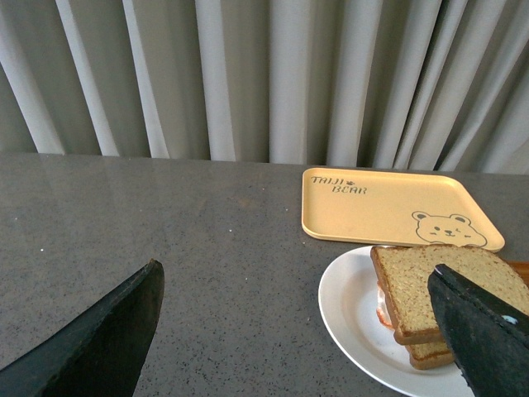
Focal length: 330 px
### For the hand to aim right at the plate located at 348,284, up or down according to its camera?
down

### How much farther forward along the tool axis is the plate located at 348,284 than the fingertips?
0.219 m

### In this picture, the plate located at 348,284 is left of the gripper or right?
right

